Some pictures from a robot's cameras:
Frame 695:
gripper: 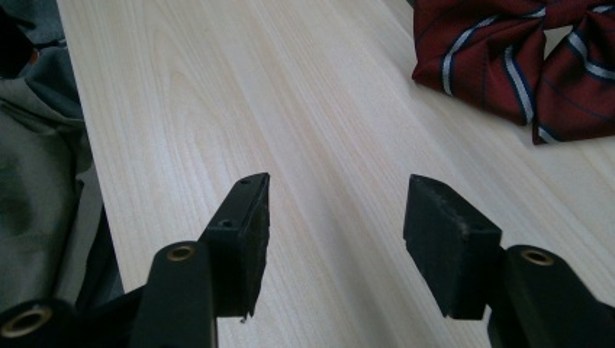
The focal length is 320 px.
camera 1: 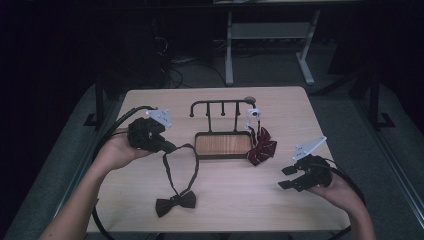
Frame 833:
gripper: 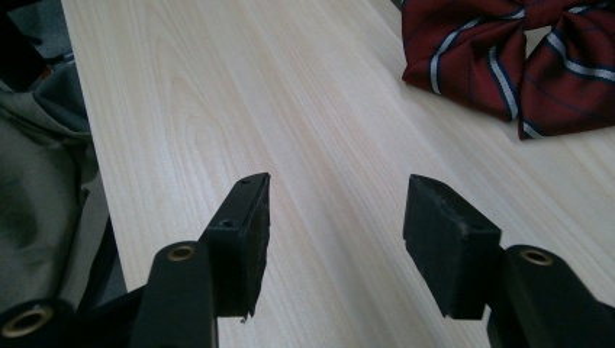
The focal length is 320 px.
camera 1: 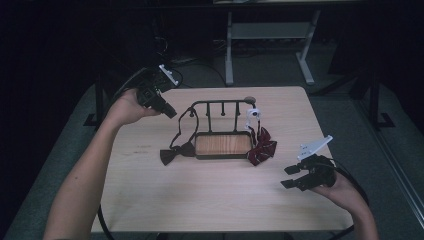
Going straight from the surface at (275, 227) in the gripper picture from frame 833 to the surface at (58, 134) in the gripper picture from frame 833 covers 26 cm.
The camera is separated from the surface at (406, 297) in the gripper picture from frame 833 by 15 cm.
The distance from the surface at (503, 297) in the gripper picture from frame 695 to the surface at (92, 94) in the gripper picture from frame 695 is 26 cm.
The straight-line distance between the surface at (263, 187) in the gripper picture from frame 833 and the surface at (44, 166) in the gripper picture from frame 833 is 28 cm.
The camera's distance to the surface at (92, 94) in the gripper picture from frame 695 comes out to 22 cm.
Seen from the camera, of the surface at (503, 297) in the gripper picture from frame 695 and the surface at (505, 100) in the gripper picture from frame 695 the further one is the surface at (505, 100) in the gripper picture from frame 695.
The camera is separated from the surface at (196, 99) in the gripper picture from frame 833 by 22 cm.
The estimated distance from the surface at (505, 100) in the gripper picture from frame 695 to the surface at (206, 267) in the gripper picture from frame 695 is 17 cm.
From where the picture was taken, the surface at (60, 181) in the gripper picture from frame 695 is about 27 cm away.
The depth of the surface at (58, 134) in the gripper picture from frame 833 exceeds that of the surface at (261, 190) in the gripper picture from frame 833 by 20 cm.
